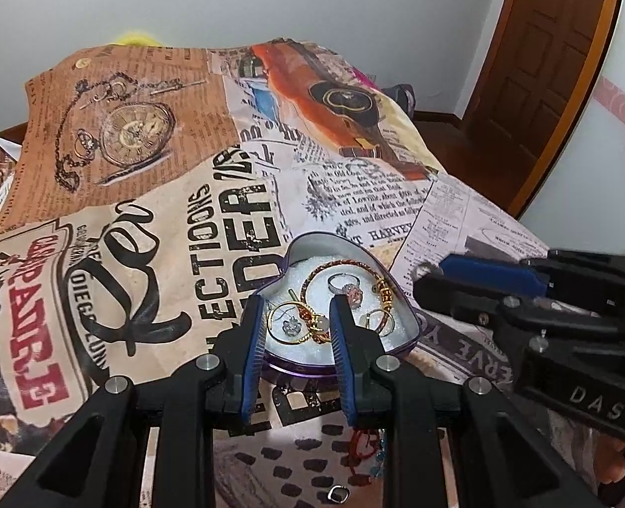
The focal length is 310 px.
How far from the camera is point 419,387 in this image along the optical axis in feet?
0.236

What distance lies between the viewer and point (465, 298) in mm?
115

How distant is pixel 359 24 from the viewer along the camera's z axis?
1.194m

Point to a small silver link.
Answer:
(337, 494)

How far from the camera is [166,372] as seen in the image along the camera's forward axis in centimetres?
14.8

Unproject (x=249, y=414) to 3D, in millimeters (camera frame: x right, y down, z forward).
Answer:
(-16, 41, 70)

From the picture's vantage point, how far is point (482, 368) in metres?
0.178

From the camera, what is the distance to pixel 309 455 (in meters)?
0.133

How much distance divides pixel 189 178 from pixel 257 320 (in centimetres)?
22.0

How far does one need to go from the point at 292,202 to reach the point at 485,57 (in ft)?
6.874

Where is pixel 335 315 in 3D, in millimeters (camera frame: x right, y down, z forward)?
(9, 23, 113)

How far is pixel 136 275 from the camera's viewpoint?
208mm

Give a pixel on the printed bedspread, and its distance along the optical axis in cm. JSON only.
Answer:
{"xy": [149, 231], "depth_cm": 24.3}

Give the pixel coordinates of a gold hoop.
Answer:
(298, 322)

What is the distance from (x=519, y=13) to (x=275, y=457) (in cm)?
221.9

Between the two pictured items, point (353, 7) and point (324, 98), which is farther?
point (353, 7)

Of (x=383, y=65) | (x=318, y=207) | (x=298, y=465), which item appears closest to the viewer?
(x=298, y=465)

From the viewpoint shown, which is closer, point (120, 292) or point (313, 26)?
point (120, 292)

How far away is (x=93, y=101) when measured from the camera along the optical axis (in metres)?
0.357

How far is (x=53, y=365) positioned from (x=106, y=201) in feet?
0.849

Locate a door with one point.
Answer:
(547, 31)

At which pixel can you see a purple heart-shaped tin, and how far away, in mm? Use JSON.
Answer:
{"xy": [403, 305], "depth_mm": 179}

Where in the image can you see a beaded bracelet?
[348,263]
